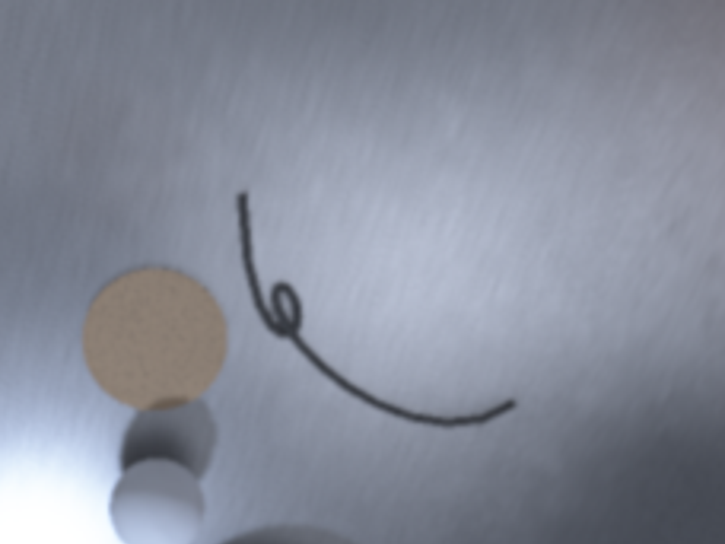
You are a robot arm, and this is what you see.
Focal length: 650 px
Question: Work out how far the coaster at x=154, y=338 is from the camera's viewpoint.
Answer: 0.386 m.

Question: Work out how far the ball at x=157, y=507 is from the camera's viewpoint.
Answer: 0.349 m.

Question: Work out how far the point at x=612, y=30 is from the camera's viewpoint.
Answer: 0.459 m.

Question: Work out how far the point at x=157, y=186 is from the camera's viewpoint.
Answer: 0.378 m.

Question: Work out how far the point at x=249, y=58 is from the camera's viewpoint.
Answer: 0.387 m.

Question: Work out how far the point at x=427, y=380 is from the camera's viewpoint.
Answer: 0.460 m.

